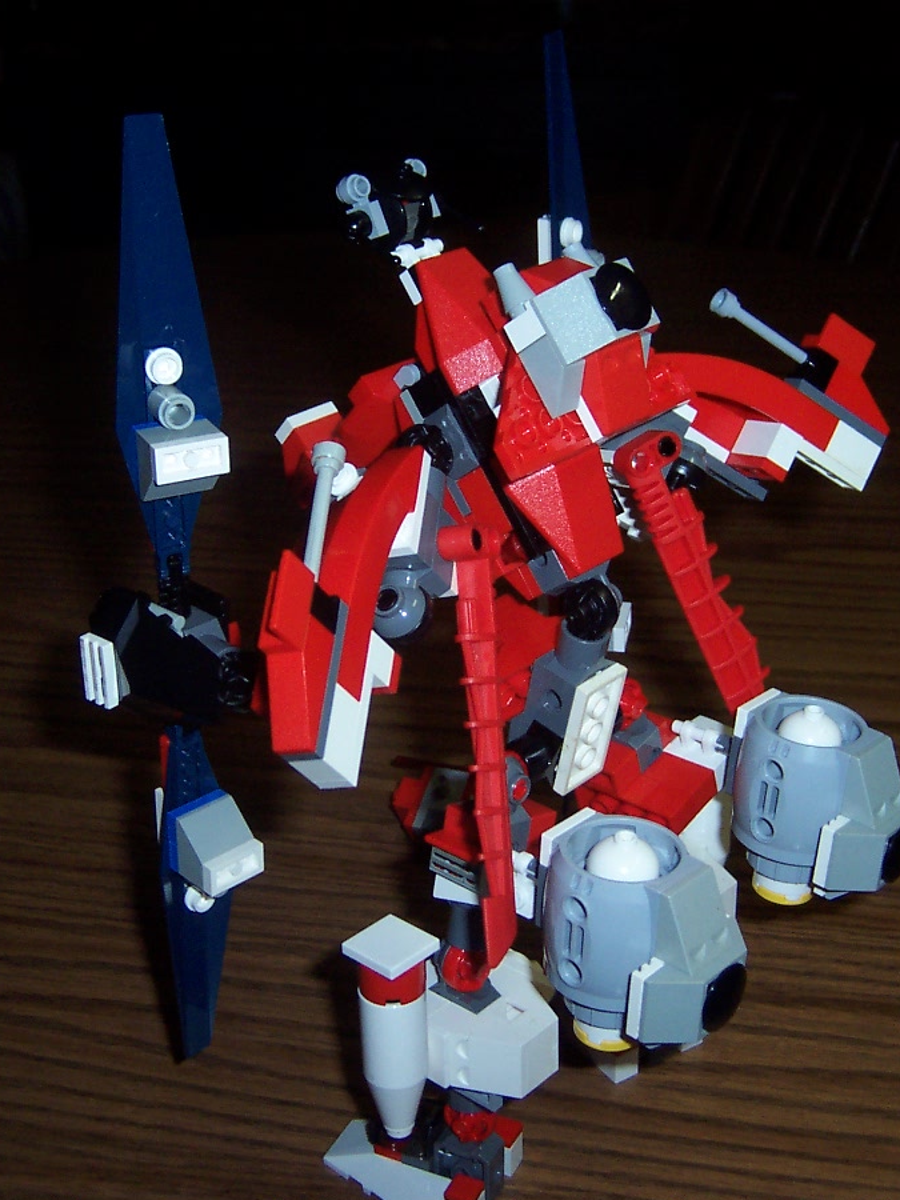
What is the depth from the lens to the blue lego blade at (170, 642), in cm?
38.2
